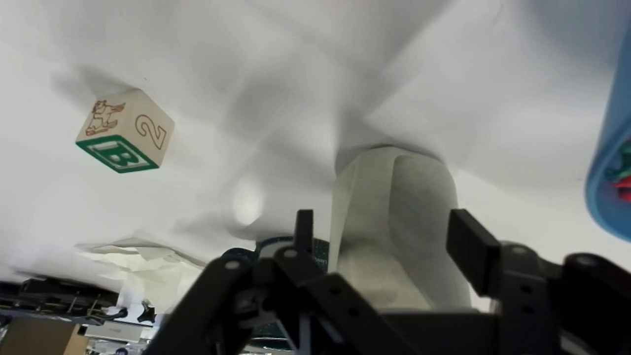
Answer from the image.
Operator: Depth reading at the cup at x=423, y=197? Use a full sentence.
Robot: The camera's distance to the cup at x=423, y=197 comes out to 19.3 centimeters.
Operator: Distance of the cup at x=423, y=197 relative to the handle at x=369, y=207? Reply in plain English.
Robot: Straight-line distance, the handle at x=369, y=207 to the cup at x=423, y=197: 3.0 centimeters.
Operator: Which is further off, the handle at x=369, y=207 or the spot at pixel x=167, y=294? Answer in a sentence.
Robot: Between the handle at x=369, y=207 and the spot at pixel x=167, y=294, the greater distance from the camera belongs to the spot at pixel x=167, y=294.
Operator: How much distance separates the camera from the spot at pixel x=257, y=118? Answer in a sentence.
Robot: Along the camera's viewing axis, the spot at pixel x=257, y=118 is 20.0 centimeters out.
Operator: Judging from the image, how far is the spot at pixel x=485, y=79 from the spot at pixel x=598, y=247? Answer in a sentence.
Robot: distance from the spot at pixel x=485, y=79 to the spot at pixel x=598, y=247 is roughly 27.0 centimeters
